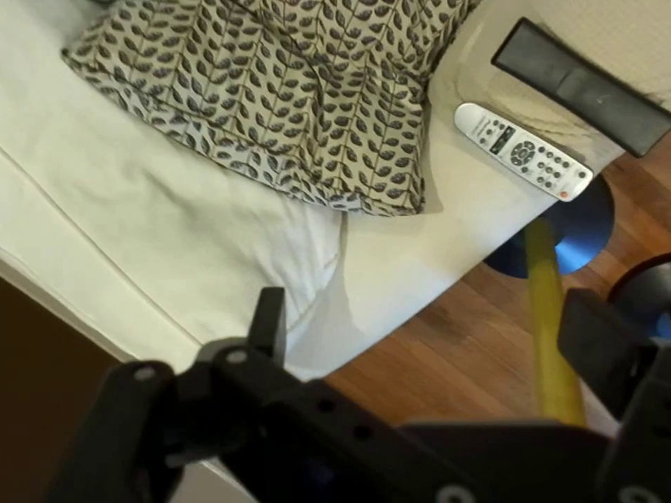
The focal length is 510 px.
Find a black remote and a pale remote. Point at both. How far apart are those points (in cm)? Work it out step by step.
Black remote: at (582, 89), depth ≈ 52.5 cm
Pale remote: at (523, 152), depth ≈ 57.0 cm
Difference in the image plane ≈ 7.0 cm
Depth difference = 57.0 - 52.5 = 4.5 cm
Total distance = √(difference in the image plane² + depth difference²) = √(7.0² + 4.5²) = 8.3 cm
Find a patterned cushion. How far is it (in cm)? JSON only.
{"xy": [292, 91], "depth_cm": 64.1}
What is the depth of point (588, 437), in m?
0.092
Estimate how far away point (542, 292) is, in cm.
98.1
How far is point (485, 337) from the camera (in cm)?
152.1
